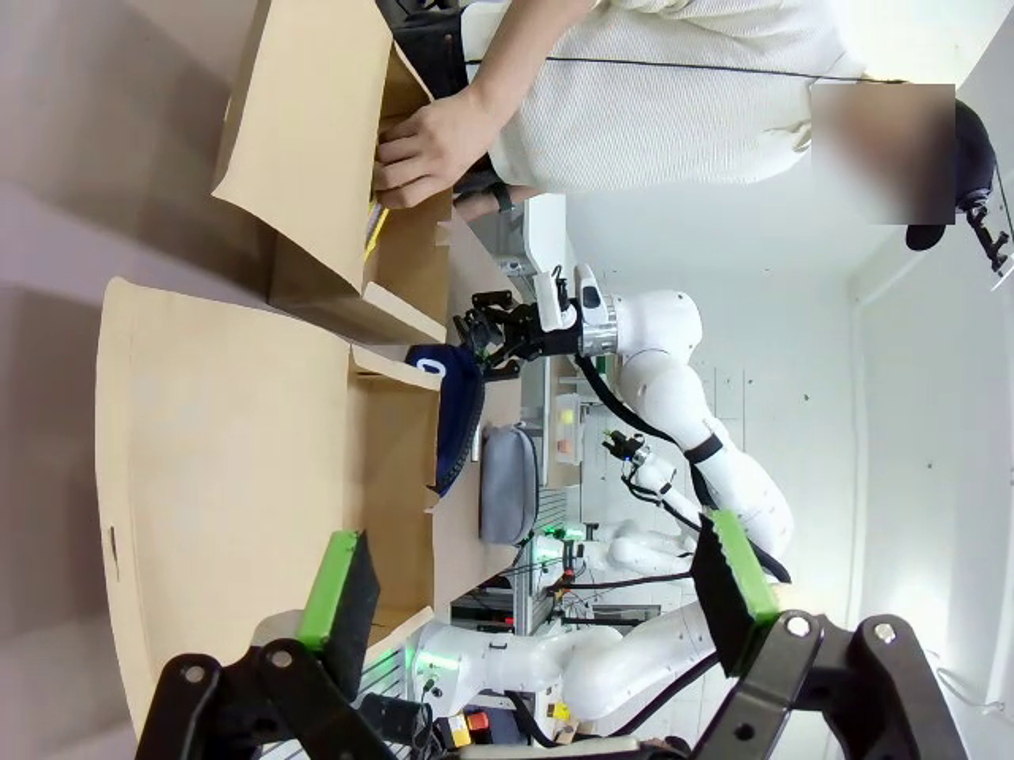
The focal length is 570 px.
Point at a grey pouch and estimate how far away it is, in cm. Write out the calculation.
Pixel: (509, 494)
Edges: (509, 426), (509, 543)
Apparent size = 543 - 426 = 117 px
Real size ≈ 20.9 cm
Depth = focal length × real size / apparent size = 570 × 20.9 / 117 = 101.8 cm
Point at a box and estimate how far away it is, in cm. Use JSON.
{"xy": [325, 79], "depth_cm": 32.0}
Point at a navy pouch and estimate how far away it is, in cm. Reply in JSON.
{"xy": [463, 387], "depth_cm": 73.6}
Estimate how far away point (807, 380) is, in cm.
329.6
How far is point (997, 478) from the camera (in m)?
1.849
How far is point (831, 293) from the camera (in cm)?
332.7
